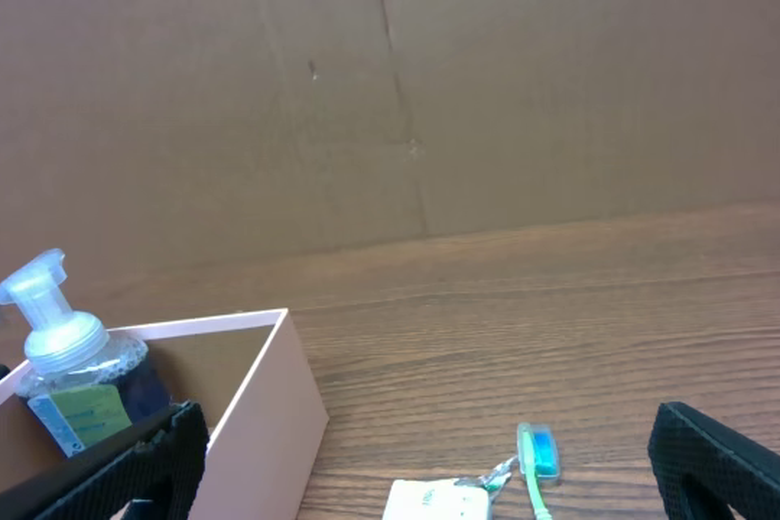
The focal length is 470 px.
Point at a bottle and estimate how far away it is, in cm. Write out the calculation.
Location: (90, 389)
Endpoints: (19, 397), (103, 328)
Span in pixels = √((103 - 19)² + (397 - 328)²) = 109 px
Physical span ≈ 6.8 cm
Depth = focal length × physical span / span in pixels = 470 × 6.8 / 109 = 29.3 cm
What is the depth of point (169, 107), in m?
0.604
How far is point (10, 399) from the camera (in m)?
0.304
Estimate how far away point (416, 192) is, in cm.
61.9
